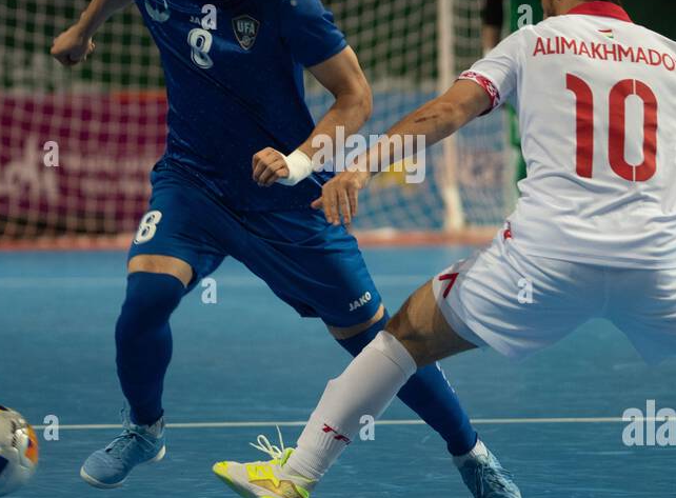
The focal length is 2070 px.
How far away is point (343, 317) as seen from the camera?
6.11m

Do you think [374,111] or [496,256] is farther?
[374,111]

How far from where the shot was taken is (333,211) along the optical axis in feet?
17.1

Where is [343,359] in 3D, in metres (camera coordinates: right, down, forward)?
(0.03, 0.51, 9.63)

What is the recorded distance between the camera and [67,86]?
17760 millimetres

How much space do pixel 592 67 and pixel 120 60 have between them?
42.7 ft

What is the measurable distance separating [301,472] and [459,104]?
109 centimetres

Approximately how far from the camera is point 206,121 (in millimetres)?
6156

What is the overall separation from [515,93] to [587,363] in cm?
411

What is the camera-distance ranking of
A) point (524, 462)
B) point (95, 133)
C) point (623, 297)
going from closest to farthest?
point (623, 297) < point (524, 462) < point (95, 133)

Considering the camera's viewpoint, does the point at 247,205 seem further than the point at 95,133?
No

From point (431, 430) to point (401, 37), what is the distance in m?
10.9

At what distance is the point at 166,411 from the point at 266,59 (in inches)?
90.0

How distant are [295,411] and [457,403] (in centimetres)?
200

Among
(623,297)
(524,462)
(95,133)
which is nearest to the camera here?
(623,297)

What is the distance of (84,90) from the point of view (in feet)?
57.9

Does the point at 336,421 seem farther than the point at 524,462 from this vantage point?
No

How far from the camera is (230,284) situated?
13990 millimetres

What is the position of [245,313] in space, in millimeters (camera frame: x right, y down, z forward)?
(-531, 370, 11934)

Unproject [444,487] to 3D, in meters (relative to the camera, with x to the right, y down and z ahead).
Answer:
(0.33, 0.73, 6.30)

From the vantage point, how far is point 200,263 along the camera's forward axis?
6.08 m

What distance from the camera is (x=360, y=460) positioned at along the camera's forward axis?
681 centimetres

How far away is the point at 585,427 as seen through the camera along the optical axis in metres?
7.50
